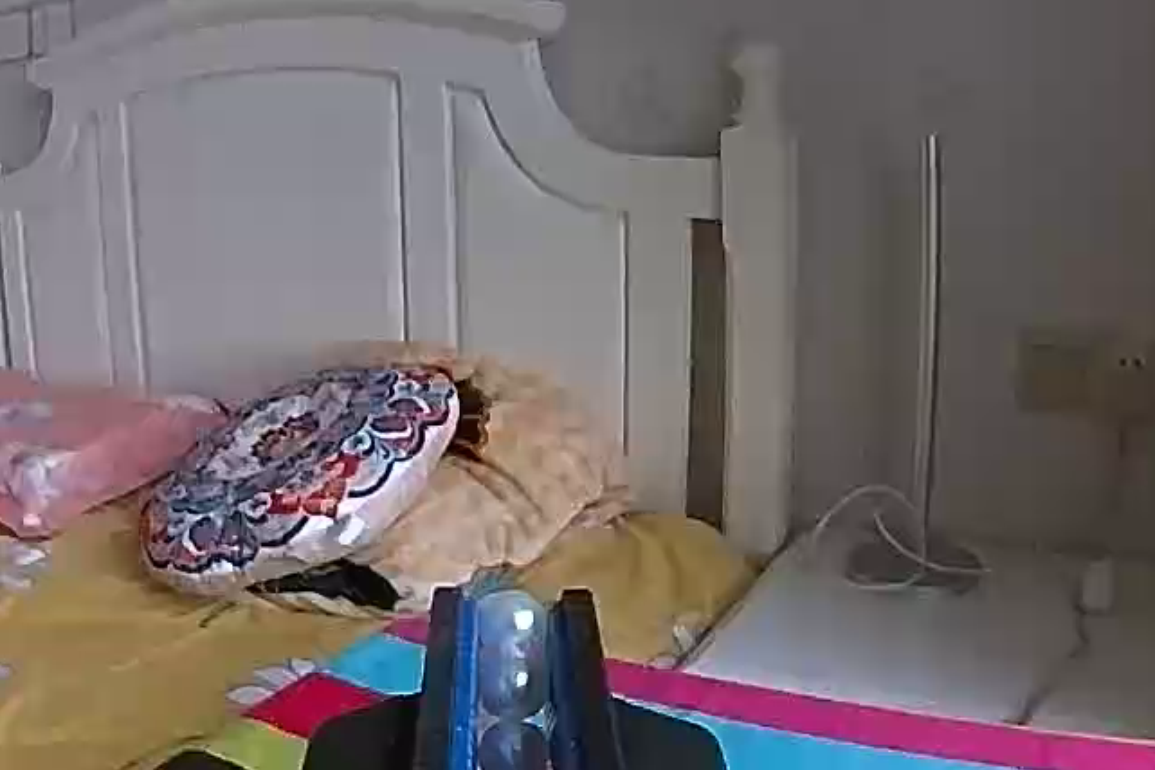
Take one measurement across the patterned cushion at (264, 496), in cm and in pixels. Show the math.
Physical size ≈ 37.8 cm
Edges: (146, 556), (457, 400)
Apparent size = sqrt((457 - 146)^2 + (556 - 400)^2) = 348 px
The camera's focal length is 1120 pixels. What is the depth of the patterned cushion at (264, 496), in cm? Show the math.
Depth = focal length * physical size / apparent size = 1120 * 37.8 / 348 = 121.7 cm
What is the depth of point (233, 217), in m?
1.632
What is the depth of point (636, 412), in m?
1.352
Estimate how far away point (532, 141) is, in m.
1.359
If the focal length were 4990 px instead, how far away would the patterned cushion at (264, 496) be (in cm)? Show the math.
Depth = focal length * physical size / apparent size = 4990 * 37.8 / 348 = 542.0 cm
